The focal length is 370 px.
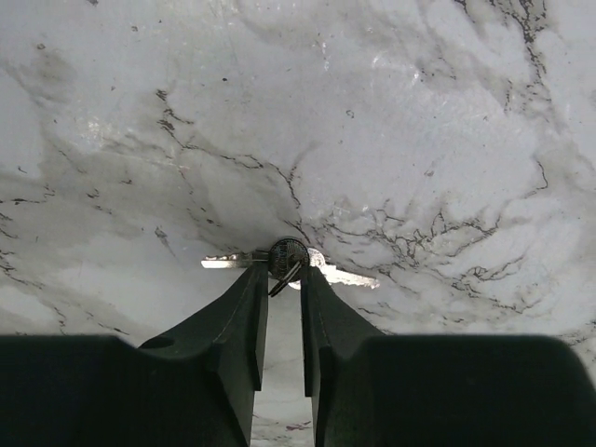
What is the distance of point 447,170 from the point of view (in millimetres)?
147

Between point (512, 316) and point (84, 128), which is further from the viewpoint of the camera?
point (512, 316)

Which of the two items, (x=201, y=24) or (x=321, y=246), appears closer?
(x=201, y=24)

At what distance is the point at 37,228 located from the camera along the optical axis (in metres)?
0.139

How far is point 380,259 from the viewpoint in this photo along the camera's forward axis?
0.163m

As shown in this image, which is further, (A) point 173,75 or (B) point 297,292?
(B) point 297,292

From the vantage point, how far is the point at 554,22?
5.00 inches

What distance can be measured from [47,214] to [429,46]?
6.03 inches

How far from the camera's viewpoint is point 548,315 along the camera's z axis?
190 millimetres

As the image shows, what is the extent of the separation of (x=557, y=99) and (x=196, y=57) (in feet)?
0.443

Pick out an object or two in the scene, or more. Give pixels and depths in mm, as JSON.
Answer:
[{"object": "silver key", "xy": [223, 262], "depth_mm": 155}]

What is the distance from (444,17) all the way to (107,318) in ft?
0.587

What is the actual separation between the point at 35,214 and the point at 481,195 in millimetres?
178

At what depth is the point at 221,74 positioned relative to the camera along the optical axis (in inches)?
4.83

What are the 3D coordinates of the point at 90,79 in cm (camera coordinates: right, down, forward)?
(-6.9, -4.9, 11.9)

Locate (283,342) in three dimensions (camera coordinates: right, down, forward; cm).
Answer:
(-0.9, 5.6, 17.8)

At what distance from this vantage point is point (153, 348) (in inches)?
2.67

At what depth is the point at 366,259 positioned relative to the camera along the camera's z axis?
0.531 feet
